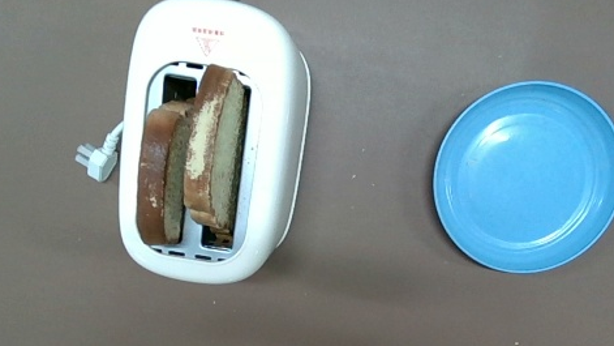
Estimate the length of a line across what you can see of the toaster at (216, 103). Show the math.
Physical span ≈ 21.7 cm
Edges: (194, 281), (230, 0)
Span in pixels = √((230 − 194)² + (281 − 0)²) = 283 px
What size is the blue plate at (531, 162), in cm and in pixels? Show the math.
Physical span ≈ 19.8 cm
Edges: (459, 247), (599, 106)
Span in pixels = √((599 − 459)² + (247 − 106)²) = 199 px
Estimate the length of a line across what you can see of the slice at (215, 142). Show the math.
Physical span ≈ 10.8 cm
Edges: (206, 225), (224, 68)
Span in pixels = √((224 − 206)² + (225 − 68)²) = 158 px
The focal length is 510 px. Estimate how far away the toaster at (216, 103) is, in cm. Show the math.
Distance = focal length × physical span ÷ span in pixels = 510 × 21.7 ÷ 283 = 39.1 cm
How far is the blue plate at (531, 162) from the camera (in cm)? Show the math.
Distance = focal length × physical span ÷ span in pixels = 510 × 19.8 ÷ 199 = 50.7 cm
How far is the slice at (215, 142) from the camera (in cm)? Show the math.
Distance = focal length × physical span ÷ span in pixels = 510 × 10.8 ÷ 158 = 34.9 cm
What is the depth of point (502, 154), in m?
0.532
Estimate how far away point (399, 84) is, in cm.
53.0
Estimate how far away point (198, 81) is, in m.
0.385
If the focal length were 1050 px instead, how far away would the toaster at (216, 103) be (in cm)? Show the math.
Distance = focal length × physical span ÷ span in pixels = 1050 × 21.7 ÷ 283 = 80.5 cm
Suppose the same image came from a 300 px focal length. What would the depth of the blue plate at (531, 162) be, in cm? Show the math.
Distance = focal length × physical span ÷ span in pixels = 300 × 19.8 ÷ 199 = 29.8 cm
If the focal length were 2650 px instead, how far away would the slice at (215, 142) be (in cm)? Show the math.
Distance = focal length × physical span ÷ span in pixels = 2650 × 10.8 ÷ 158 = 181.1 cm
